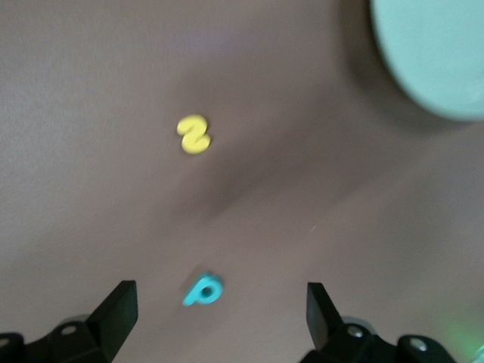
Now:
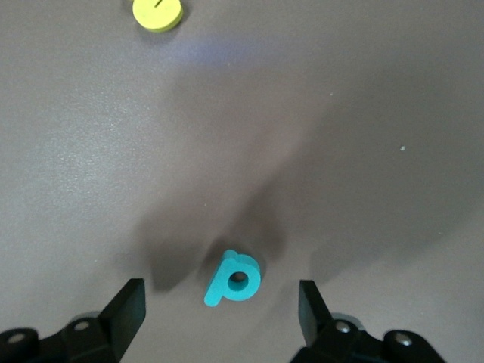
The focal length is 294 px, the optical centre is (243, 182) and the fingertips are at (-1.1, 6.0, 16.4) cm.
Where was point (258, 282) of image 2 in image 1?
[219, 292]
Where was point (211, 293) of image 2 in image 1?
[188, 298]
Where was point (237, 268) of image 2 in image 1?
[207, 285]
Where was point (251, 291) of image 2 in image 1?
[214, 297]
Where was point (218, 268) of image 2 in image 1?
[196, 283]
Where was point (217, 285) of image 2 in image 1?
[192, 293]
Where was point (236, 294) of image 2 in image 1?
[204, 299]
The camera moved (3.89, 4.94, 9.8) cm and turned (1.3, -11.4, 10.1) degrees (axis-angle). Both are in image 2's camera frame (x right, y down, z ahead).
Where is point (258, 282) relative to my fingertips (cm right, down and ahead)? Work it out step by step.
In image 1: (219, 292)
Lens distortion: small
With the camera's turn undone = (219, 292) rotated by (-1.3, 11.4, -10.1) degrees = (298, 298)
Shift in x = 298 - 258 = 40 px
Pixels from centre = 298 - 243 = 55 px
Depth = (focal length * move right - pixels from centre * move ahead) / shift = (294 * 3.89 - 55 * 9.8) / 40 = (1143.66 - 539) / 40 = 604.66 / 40 = 15.1 cm
Right of the camera = (x - centre x) * depth / focal length = (258 - 243) * 15.1 / 294 = 0.8 cm
Down from the camera = (y - centre y) * depth / focal length = (282 - 182) * 15.1 / 294 = 5.1 cm
Offset = (right, down, depth) - fingertips = (0.8, 5.1, 15.1) - (-1.1, 6.0, 16.4) = (1.9, -0.9, -1.3) cm
Between the fingers? yes
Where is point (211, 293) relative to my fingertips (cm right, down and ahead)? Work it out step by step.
In image 1: (188, 298)
Lens distortion: small
With the camera's turn undone = (188, 298) rotated by (-1.3, 11.4, -10.1) degrees = (268, 307)
Shift in x = 268 - 211 = 57 px
Pixels from centre = 268 - 243 = 25 px
Depth = (focal length * move right - pixels from centre * move ahead) / shift = (294 * 3.89 - 25 * 9.8) / 57 = (1143.66 - 245) / 57 = 898.66 / 57 = 15.8 cm
Right of the camera = (x - centre x) * depth / focal length = (211 - 243) * 15.8 / 294 = -1.7 cm
Down from the camera = (y - centre y) * depth / focal length = (293 - 182) * 15.8 / 294 = 6.0 cm
Offset = (right, down, depth) - fingertips = (-1.7, 6.0, 15.8) - (-1.1, 6.0, 16.4) = (-0.6, 0.0, -0.6) cm
Between the fingers? yes
